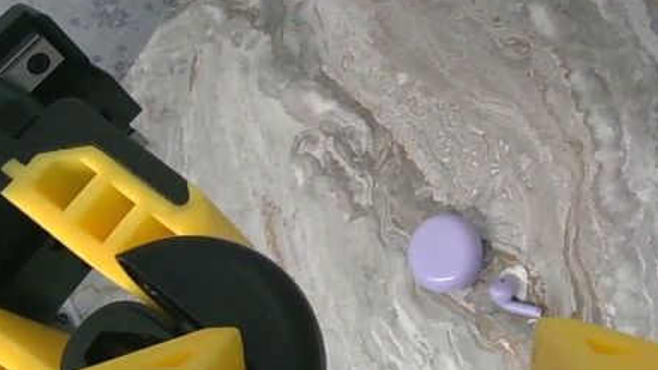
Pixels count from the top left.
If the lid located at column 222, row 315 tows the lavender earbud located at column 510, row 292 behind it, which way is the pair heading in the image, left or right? Left.
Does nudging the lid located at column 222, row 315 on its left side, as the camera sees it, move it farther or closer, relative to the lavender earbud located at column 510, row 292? Closer.
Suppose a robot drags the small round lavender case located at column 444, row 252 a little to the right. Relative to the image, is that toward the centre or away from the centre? Away from the centre.
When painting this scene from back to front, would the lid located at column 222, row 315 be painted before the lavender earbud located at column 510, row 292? No.
